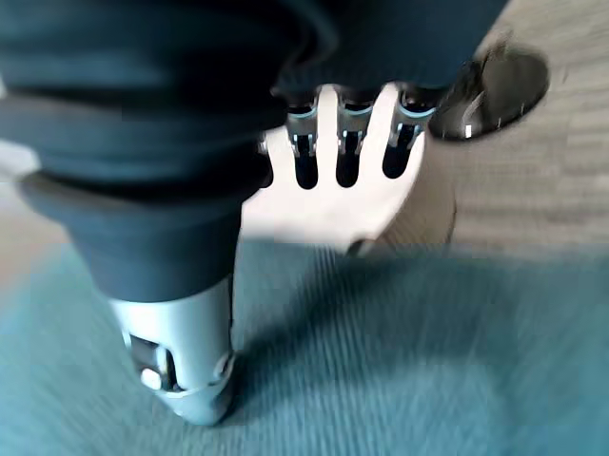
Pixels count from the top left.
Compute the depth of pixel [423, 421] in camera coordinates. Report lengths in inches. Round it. 3 in
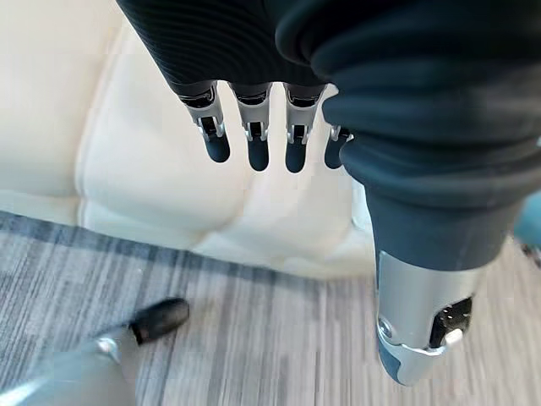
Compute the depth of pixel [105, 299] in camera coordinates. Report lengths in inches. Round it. 20 in
